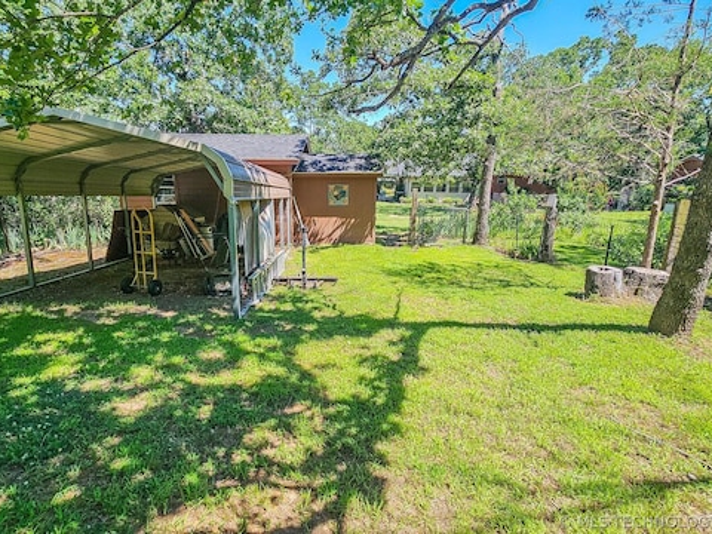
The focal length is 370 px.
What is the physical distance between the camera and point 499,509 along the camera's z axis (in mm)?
2343

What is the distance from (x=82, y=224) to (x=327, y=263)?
31.2 ft

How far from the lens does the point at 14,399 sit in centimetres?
309

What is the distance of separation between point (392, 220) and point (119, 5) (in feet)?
62.0

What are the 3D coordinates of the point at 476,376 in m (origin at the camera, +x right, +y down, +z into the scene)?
(1.24, 1.15, 4.02)

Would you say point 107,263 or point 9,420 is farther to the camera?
point 107,263

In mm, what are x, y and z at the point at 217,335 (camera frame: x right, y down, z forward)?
(-1873, 922, 4775)

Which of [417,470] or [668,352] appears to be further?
[668,352]

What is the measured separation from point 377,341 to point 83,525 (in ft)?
11.2

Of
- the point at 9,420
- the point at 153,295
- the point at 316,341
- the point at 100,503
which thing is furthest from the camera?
the point at 153,295

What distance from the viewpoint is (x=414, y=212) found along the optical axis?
12.6 m

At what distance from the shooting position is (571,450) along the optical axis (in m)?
2.94

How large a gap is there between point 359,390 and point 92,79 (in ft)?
13.7

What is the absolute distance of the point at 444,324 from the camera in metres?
5.55

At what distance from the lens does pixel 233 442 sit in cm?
277

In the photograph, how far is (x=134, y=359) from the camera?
399 cm

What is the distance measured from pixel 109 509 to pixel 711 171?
22.2 ft

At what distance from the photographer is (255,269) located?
260 inches

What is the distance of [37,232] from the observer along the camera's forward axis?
1127 cm

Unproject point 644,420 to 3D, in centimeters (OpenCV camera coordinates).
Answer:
(244, 131, 340)

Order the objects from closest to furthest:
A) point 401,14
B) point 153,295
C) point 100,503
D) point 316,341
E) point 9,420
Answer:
point 100,503
point 9,420
point 401,14
point 316,341
point 153,295

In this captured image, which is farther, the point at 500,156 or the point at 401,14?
the point at 500,156

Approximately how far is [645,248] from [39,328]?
11.1 meters
